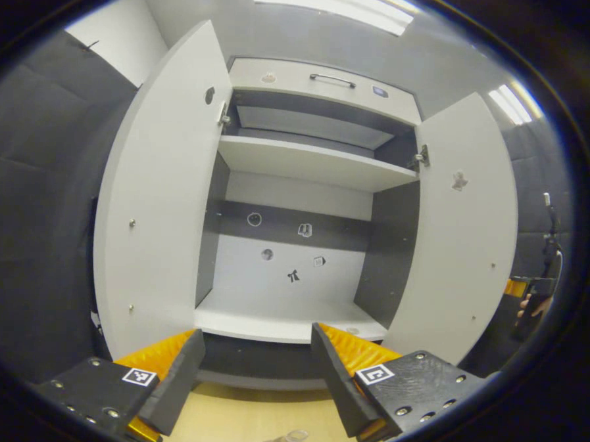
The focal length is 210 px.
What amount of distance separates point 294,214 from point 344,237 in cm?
19.2

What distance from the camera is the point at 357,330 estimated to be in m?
0.464

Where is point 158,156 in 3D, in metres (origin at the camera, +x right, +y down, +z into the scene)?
(-0.142, -0.081, 0.181)

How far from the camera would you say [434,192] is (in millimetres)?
393

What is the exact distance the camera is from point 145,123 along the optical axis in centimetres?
13.8

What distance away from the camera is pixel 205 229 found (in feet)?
1.531

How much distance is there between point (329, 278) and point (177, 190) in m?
0.583

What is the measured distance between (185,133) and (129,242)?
178mm

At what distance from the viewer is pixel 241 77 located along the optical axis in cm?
39.3

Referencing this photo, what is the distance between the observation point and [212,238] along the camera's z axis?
0.539 metres

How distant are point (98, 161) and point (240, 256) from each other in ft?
2.752

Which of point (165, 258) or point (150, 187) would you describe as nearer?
point (150, 187)

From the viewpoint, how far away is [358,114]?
47.4 cm

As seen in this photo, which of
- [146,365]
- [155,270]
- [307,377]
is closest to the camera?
[146,365]

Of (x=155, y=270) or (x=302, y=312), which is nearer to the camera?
(x=155, y=270)

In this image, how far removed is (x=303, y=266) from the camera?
2.198ft

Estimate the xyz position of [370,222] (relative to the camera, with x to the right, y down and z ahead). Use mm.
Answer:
(270, 7, 714)

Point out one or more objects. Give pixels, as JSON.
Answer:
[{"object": "wooden table", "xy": [229, 424]}]
